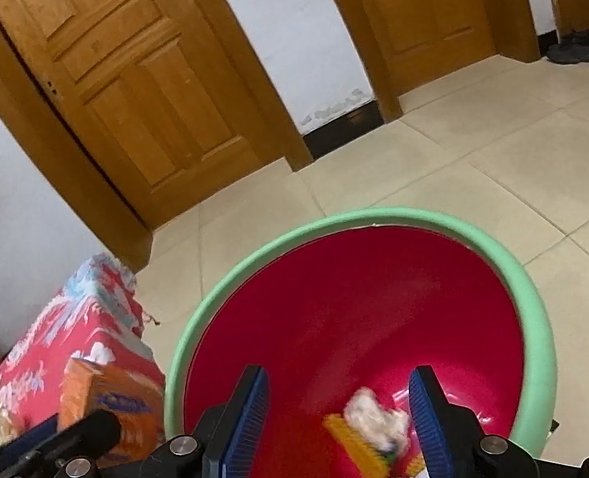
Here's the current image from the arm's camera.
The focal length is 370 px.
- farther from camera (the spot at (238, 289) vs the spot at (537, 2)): the spot at (537, 2)
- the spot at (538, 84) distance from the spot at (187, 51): 1.5 m
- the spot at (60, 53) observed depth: 1.3 m
